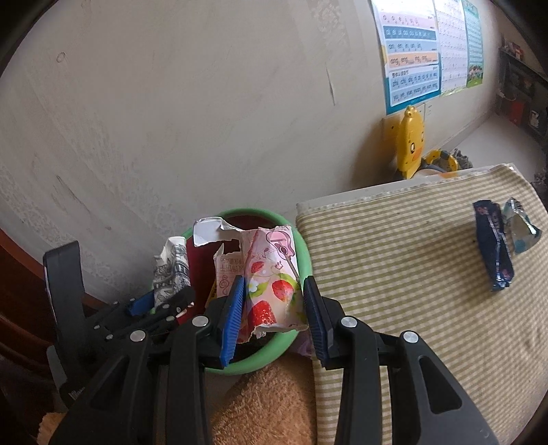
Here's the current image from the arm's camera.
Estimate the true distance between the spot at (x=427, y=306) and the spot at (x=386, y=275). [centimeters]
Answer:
Roughly 6.7 cm in a straight line.
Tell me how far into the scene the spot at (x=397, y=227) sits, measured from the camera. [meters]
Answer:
I'd estimate 0.251 m.
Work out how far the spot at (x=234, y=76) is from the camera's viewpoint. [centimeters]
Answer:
I'd estimate 29.4 cm.
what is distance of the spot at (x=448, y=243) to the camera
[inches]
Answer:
The depth is 8.3 in.
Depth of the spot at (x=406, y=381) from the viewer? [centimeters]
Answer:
4.5 cm from the camera.
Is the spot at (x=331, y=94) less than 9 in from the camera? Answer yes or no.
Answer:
no
